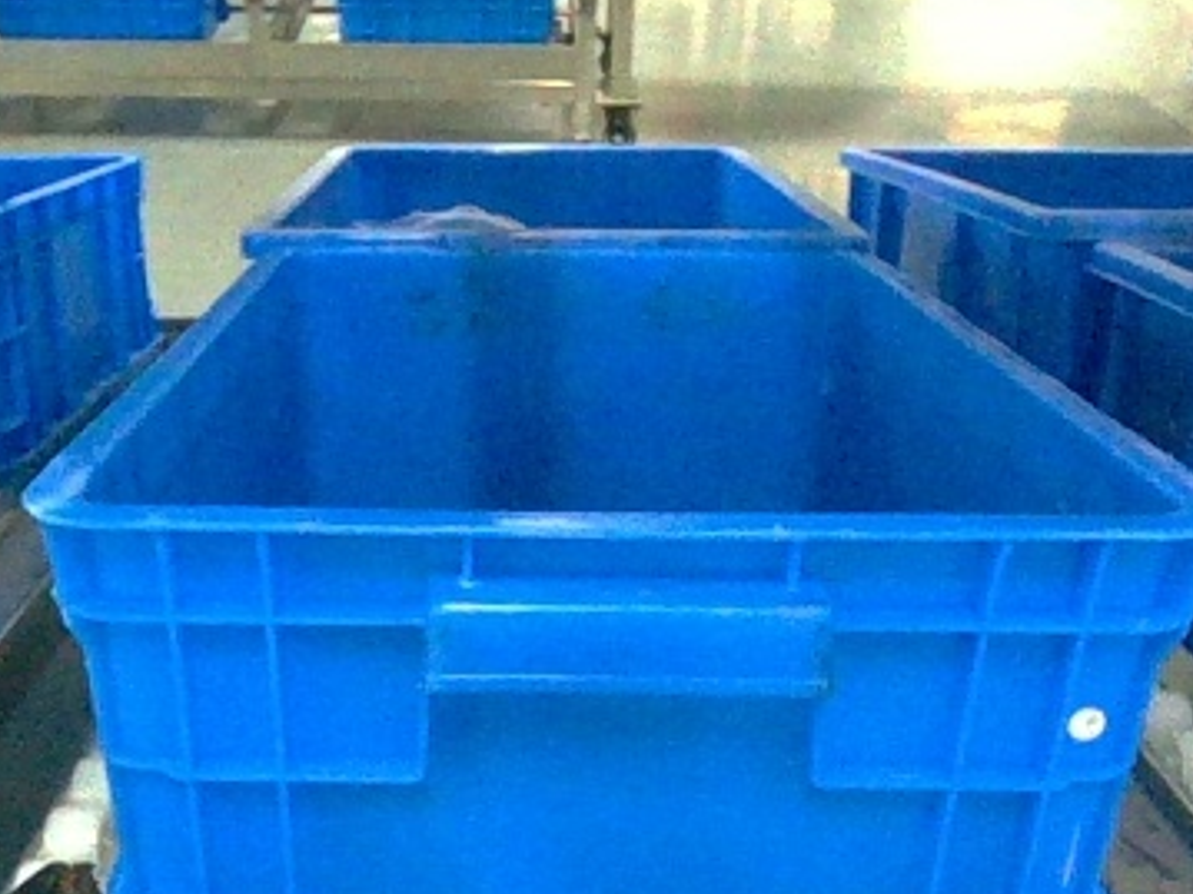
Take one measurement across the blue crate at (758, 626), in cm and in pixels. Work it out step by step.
Real span ≈ 29.3 cm
Opposite edges: (66, 617), (1179, 632)
Span in the image = √((1179 − 66)² + (632 − 617)²) = 1113 px
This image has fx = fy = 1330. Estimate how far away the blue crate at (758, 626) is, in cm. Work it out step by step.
Depth = focal length × real span / span in the image = 1330 × 29.3 / 1113 = 35.0 cm
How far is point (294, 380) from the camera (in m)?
0.70
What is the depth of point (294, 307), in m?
0.71
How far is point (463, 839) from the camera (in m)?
0.38
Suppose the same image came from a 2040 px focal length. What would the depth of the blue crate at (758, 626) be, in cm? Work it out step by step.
Depth = focal length × real span / span in the image = 2040 × 29.3 / 1113 = 53.7 cm
